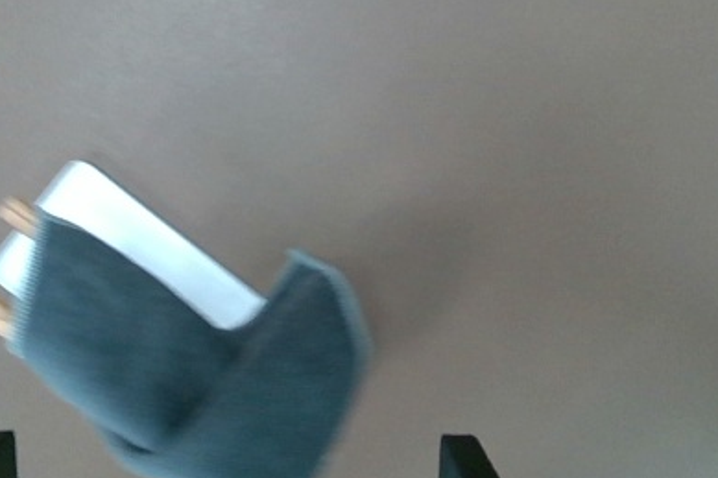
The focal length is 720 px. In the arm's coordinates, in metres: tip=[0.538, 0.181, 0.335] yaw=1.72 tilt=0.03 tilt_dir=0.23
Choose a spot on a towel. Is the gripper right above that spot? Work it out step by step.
Towel: at (227, 416)
Where the gripper would land: (261, 205)
Offset right in the picture ≈ -0.017 m
Offset up in the picture ≈ -0.095 m
Picture right, in the arm's axes = (cos(yaw), sin(yaw)) = (cos(1.72), sin(1.72)) = (-0.149, 0.989)
Picture up, in the arm's axes = (-sin(yaw), cos(yaw)) = (-0.989, -0.149)
Move = offset right · picture right + offset up · picture up = -0.017 · (-0.149, 0.989) + (-0.095) · (-0.989, -0.149) = (0.096, -0.003) m
Goal = tip + move = (0.538, 0.181) + (0.096, -0.003) = (0.634, 0.178) m
Length of the move = √(0.096² + (-0.003)²) = 0.096 m
Lined up (within 0.02 m)? 0.096 ≥ 0.02, so no
